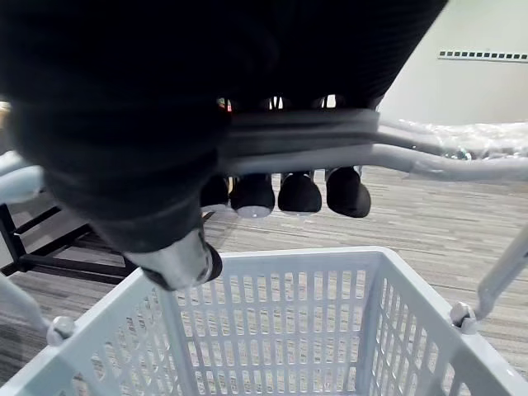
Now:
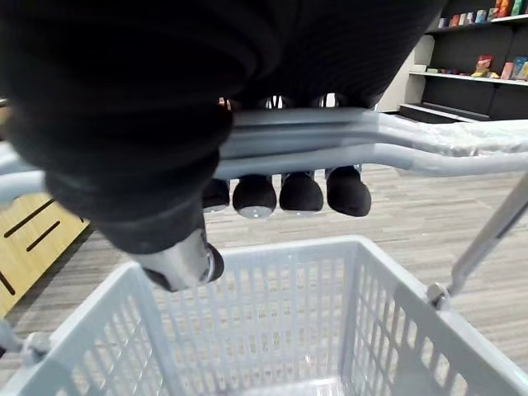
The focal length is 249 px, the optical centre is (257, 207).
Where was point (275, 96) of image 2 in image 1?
on the gripper
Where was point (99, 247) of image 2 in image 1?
hidden
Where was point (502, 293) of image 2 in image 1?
out of view
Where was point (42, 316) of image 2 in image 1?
hidden
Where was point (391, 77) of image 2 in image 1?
on the gripper
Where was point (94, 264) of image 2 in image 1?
hidden
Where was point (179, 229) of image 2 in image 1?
on the gripper
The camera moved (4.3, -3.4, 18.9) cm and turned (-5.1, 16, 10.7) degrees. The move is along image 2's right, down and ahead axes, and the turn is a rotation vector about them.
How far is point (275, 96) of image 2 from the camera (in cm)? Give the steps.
In image 1: it moves with the camera, so can't triangulate
Depth by eye ≈ 8.2 cm
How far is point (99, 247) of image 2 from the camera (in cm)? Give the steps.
In image 1: hidden, so can't triangulate
Depth by eye ≈ 127.7 cm
